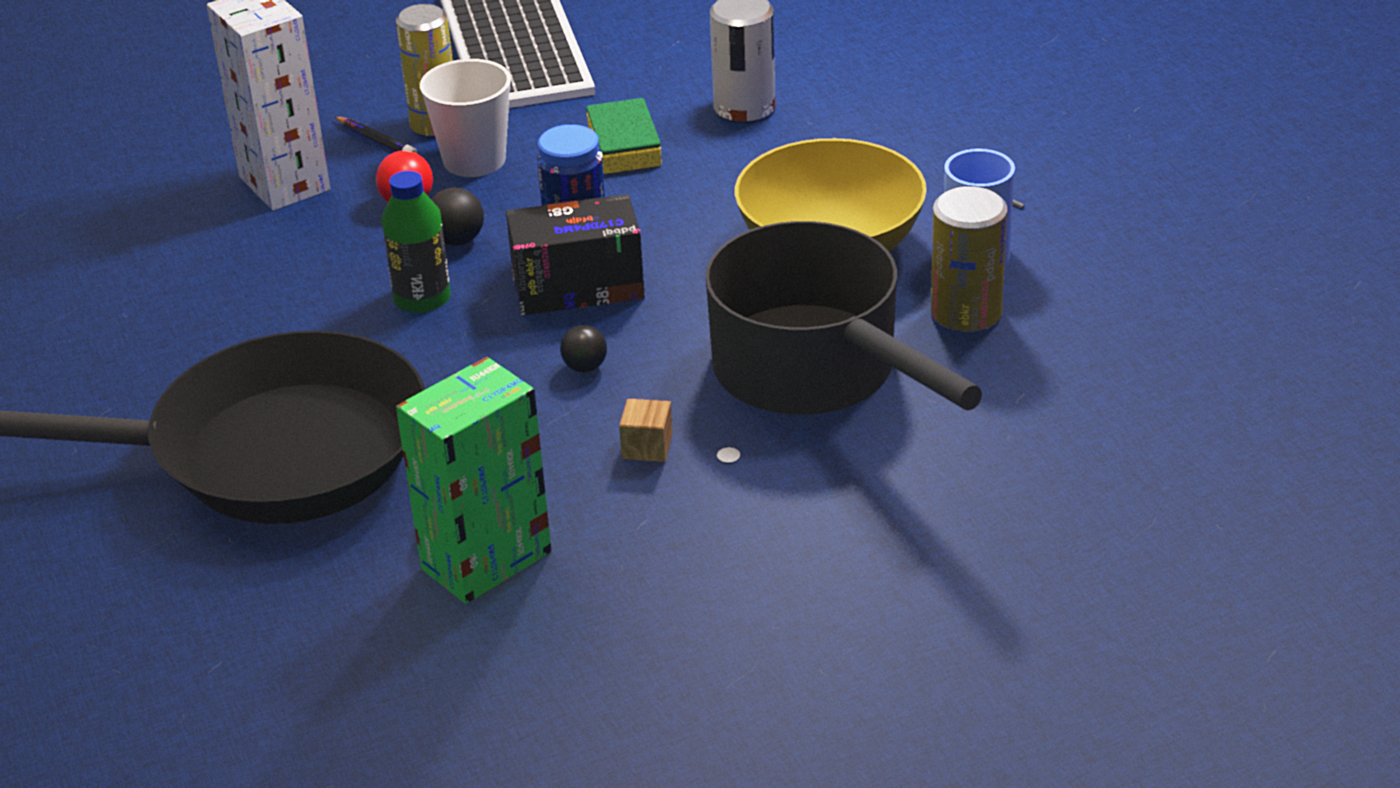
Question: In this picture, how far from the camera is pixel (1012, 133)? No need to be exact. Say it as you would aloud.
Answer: two hundred thirty-eight centimetres

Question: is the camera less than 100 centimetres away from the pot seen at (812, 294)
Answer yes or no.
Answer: no

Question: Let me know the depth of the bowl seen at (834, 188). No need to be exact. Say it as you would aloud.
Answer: two hundred twenty-seven centimetres

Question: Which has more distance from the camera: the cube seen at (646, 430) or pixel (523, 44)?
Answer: pixel (523, 44)

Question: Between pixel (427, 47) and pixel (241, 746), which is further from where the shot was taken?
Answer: pixel (427, 47)

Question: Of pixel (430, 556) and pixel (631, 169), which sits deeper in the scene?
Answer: pixel (631, 169)

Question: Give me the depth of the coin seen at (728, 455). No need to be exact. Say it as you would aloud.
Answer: one hundred ninety-eight centimetres

